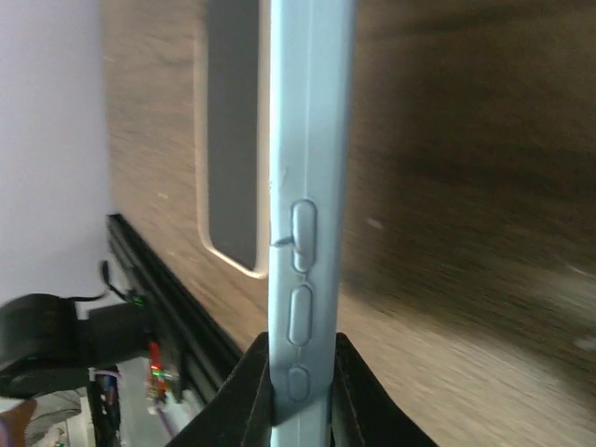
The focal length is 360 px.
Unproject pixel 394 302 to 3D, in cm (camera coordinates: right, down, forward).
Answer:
(3.5, 2.8, 12.9)

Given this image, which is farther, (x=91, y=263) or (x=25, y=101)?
(x=91, y=263)

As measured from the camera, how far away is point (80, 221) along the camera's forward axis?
2.009 feet

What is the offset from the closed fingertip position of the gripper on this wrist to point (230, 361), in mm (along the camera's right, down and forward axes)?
(-49, 65, 166)

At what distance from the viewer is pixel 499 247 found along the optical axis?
0.318 feet

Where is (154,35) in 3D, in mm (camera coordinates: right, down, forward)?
(-124, -163, 313)

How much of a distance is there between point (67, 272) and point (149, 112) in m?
0.420

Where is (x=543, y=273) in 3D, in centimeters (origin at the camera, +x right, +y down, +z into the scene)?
(6.1, 1.2, 8.9)

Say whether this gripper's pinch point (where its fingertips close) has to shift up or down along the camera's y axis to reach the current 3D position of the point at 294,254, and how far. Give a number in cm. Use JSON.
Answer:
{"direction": "up", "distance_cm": 3.0}

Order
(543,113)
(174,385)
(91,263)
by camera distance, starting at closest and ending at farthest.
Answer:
(543,113)
(174,385)
(91,263)

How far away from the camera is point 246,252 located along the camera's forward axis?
19.1 centimetres

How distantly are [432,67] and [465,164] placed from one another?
1.21 inches

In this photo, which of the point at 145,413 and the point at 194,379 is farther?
the point at 145,413

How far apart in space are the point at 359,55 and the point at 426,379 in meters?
0.114

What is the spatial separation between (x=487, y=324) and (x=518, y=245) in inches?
0.98

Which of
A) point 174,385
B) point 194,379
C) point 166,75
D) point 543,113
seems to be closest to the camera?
point 543,113

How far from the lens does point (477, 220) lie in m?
0.101

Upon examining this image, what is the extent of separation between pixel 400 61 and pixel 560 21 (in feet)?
0.143

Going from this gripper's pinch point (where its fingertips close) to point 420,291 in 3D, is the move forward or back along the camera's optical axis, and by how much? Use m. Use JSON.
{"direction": "forward", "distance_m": 0.024}

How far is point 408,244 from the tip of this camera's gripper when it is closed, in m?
0.052

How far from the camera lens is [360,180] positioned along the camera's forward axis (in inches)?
5.33

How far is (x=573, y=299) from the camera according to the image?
0.084 m

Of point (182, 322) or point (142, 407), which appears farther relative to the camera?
point (142, 407)

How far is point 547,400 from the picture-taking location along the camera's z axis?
9.1 centimetres

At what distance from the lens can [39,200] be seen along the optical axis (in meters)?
0.571

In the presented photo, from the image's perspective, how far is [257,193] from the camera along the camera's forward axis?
174 millimetres

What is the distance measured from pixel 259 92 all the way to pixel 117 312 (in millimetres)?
313
